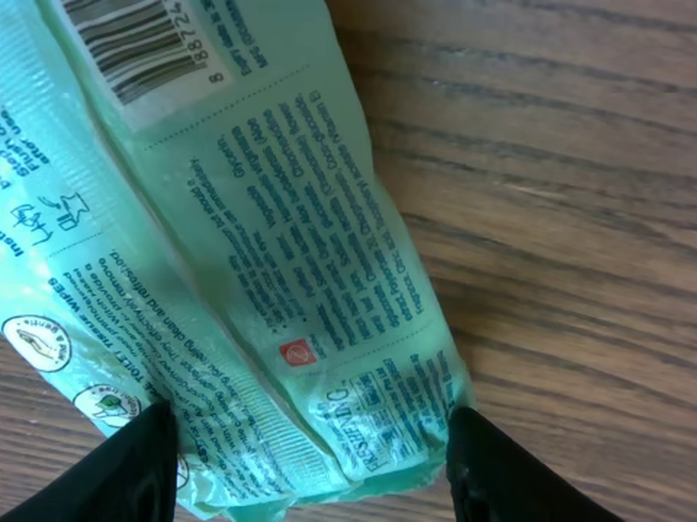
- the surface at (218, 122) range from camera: 6.9 cm
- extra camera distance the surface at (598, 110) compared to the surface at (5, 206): 2.0 cm
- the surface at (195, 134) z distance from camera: 6.9 cm
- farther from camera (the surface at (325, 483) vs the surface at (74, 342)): the surface at (325, 483)
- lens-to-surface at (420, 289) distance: 8.6 cm
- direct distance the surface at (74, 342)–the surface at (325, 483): 5.9 cm
